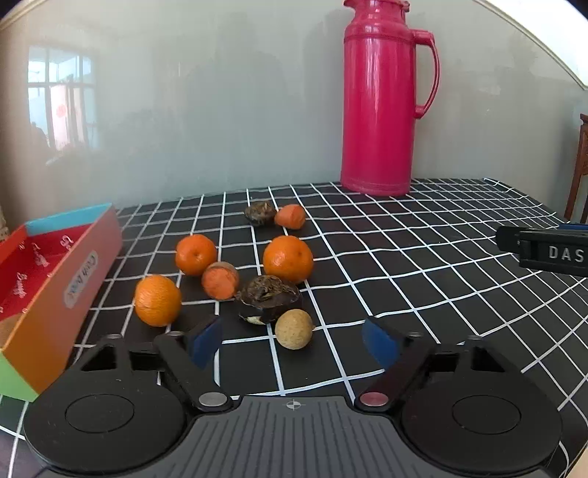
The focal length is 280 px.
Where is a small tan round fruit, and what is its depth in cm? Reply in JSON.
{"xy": [294, 325], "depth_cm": 17.0}
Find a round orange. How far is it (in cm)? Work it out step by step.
Position in the image: (289, 259)
Endpoints: (265, 250), (313, 266)
Span in the image = sqrt((313 - 265)^2 + (266 - 250)^2) = 51 px
Physical span ≈ 4.3 cm
Distance from the camera = focal length * physical span / span in the image = 280 * 4.3 / 51 = 23.6 cm
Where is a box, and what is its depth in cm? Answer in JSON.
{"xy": [66, 274], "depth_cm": 16.6}
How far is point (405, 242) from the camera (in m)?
0.309
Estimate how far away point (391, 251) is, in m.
0.292
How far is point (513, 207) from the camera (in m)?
0.433
